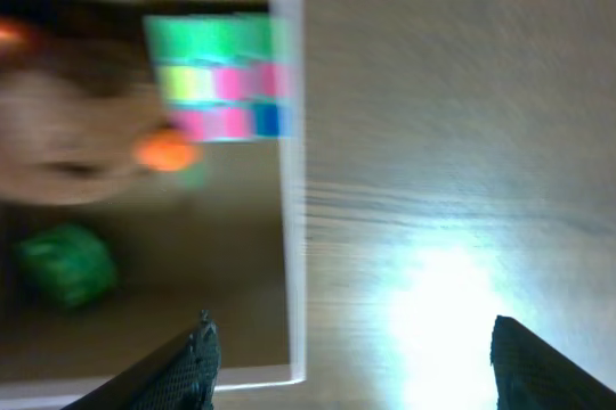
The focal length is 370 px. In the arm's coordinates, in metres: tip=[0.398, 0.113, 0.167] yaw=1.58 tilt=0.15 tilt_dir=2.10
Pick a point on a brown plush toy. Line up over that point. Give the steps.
Brown plush toy: at (73, 107)
Spot straight below the gripper: (313, 167)
Offset right in the picture: about -0.109 m
Offset up in the picture: about 0.049 m
Picture right, in the arm's axes = (cos(yaw), sin(yaw)) = (cos(1.58), sin(1.58)) = (-0.009, 1.000)
Picture up, in the arm's axes = (-sin(yaw), cos(yaw)) = (-1.000, -0.009)
Move = offset right * picture right + offset up * picture up = -0.109 * (-0.009, 1.000) + 0.049 * (-1.000, -0.009) = (-0.048, -0.109) m
Target = tip + move = (0.398, 0.113) + (-0.048, -0.109) = (0.350, 0.004) m
Length of the move = sqrt((-0.048)^2 + (-0.109)^2) = 0.119 m
Lined up to begin with (within 0.02 m)? 0.119 >= 0.02, so no
